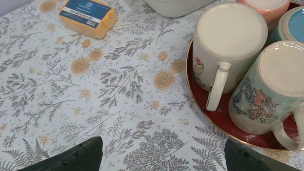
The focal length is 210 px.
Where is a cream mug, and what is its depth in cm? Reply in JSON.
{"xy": [230, 38], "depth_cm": 29.0}
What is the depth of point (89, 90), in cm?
41.5
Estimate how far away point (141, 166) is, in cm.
35.7
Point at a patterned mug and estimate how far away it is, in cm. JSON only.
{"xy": [276, 86], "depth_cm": 23.1}
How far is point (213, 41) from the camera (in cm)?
29.2
